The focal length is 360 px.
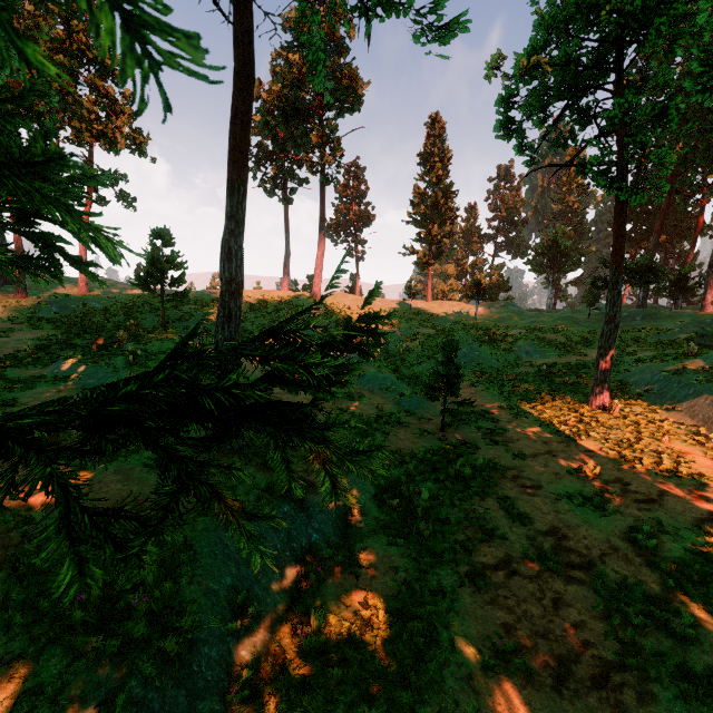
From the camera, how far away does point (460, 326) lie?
3022 centimetres

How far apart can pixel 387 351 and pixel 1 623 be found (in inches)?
832

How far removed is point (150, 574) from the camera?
4.95m

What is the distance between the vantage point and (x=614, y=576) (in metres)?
7.15

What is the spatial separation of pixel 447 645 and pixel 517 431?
407 inches

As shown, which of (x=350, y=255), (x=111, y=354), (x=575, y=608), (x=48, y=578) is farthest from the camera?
(x=350, y=255)

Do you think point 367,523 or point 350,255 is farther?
point 350,255

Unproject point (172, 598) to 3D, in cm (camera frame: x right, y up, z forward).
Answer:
(-254, -334, 491)

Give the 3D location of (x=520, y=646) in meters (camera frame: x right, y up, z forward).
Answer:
(2.51, -4.44, 5.45)

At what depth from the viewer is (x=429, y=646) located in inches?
210

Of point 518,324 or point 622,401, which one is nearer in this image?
point 622,401

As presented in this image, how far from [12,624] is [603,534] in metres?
11.0

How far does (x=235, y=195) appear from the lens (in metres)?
8.00

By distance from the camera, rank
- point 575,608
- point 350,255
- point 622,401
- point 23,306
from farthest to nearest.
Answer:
1. point 350,255
2. point 23,306
3. point 622,401
4. point 575,608

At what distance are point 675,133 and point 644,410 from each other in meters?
32.2

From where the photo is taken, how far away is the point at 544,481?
35.0ft

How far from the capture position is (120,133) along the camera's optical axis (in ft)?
96.6

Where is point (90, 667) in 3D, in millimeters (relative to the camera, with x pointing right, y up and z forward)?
(-3118, -3654, 4184)

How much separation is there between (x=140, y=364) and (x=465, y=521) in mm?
13490

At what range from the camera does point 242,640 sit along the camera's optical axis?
5016mm

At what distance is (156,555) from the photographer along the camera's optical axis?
563 centimetres

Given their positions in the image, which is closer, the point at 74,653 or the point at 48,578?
the point at 74,653

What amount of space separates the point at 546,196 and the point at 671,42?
7005 centimetres
